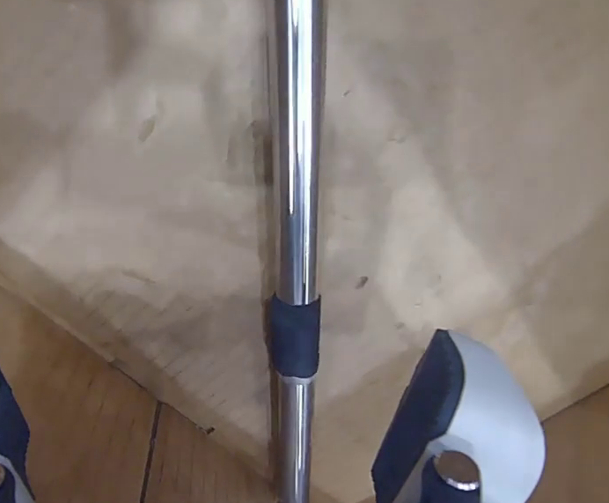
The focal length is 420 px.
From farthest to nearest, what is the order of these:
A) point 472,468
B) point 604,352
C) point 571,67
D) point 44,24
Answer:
point 604,352 → point 571,67 → point 44,24 → point 472,468

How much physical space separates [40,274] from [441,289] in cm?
16.1

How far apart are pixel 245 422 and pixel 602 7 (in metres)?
0.205

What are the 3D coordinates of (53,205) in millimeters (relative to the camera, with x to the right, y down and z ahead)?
(-88, -16, 140)

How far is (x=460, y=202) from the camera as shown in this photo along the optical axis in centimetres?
17.1

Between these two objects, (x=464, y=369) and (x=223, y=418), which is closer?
(x=464, y=369)

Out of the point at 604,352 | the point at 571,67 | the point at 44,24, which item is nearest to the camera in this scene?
the point at 44,24

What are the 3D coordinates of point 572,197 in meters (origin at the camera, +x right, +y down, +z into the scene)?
(0.102, -0.019, 0.180)

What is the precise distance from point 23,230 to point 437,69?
15.1 cm

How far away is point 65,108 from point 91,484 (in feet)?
0.398

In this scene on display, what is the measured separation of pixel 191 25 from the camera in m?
0.129

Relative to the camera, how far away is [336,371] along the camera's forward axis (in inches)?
7.63

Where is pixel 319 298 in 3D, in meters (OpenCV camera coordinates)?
(0.005, 0.019, 0.164)

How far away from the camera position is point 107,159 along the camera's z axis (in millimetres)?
138

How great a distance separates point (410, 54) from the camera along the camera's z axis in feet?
0.479

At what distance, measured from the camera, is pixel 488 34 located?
0.148 meters

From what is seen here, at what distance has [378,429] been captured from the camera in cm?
21.6

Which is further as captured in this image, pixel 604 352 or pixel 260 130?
pixel 604 352

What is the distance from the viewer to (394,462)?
94 millimetres

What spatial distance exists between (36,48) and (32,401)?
0.110 meters

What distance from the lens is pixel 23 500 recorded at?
0.067 meters

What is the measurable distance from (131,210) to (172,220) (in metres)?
0.015

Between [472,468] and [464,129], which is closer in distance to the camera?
[472,468]
